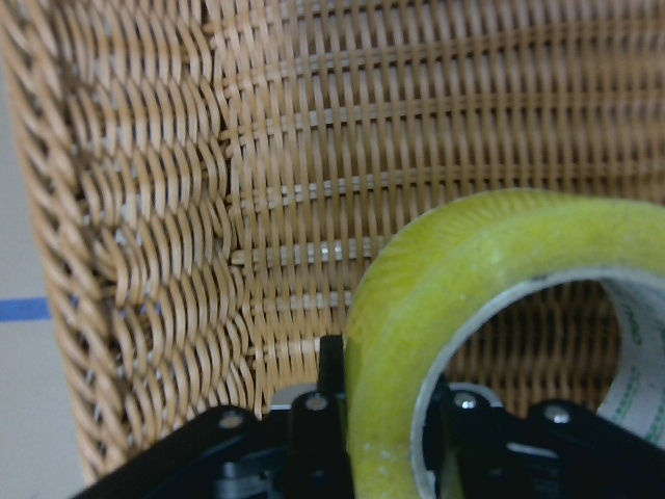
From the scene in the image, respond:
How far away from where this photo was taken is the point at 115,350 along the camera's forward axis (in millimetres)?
161

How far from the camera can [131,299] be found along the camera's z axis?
163 millimetres

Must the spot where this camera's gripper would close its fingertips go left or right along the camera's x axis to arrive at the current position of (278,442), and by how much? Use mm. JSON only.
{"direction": "left", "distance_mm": 24}

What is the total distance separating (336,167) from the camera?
0.194 metres

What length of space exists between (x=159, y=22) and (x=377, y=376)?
0.501 ft

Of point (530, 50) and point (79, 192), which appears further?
point (530, 50)

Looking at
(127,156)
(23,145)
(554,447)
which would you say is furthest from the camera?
(127,156)

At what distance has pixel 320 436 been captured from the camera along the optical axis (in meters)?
0.095

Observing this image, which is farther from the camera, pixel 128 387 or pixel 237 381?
pixel 237 381

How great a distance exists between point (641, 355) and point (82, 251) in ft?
0.603

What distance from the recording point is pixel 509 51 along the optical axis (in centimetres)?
18.3

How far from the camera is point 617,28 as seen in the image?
18.0 centimetres

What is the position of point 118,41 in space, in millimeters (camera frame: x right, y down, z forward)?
(-76, -71, 167)

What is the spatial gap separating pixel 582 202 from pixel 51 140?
145mm

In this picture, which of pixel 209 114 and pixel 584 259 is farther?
pixel 209 114

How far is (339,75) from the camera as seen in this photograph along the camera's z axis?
0.614 feet

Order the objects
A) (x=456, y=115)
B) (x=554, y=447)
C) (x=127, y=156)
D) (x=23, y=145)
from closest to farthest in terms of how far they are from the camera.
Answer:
(x=554, y=447), (x=23, y=145), (x=127, y=156), (x=456, y=115)

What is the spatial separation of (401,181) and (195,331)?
99mm

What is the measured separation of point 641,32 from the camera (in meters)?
0.180

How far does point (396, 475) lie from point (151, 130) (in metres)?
0.139

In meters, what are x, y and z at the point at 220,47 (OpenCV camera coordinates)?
(-0.047, -0.078, 0.188)

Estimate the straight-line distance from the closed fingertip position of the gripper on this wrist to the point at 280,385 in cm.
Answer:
6.7

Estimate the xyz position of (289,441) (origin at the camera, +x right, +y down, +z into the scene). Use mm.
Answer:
(-10, 38, 95)

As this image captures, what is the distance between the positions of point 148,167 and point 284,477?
0.128 m

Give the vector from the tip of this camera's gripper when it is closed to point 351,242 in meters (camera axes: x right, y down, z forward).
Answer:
(-0.007, -0.041, 0.040)

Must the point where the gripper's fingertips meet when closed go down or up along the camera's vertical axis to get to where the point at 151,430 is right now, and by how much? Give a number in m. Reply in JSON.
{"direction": "down", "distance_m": 0.025}

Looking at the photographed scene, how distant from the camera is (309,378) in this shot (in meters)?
0.209
